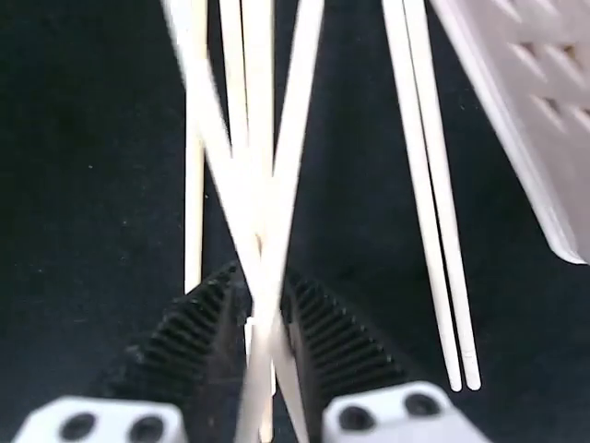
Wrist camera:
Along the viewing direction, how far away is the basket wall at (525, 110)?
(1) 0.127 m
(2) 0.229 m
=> 1
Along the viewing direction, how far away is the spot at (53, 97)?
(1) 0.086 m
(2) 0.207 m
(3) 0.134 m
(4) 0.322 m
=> 3
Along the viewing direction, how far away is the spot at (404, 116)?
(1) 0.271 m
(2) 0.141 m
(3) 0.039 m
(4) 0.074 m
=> 2
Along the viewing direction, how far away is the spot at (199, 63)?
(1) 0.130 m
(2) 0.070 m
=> 1
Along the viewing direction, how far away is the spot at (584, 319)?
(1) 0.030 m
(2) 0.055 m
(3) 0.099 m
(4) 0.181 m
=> 4
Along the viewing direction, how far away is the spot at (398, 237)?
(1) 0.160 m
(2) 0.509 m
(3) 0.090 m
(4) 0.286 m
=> 1
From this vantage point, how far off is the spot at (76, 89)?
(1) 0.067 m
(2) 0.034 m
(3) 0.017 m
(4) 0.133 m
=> 4
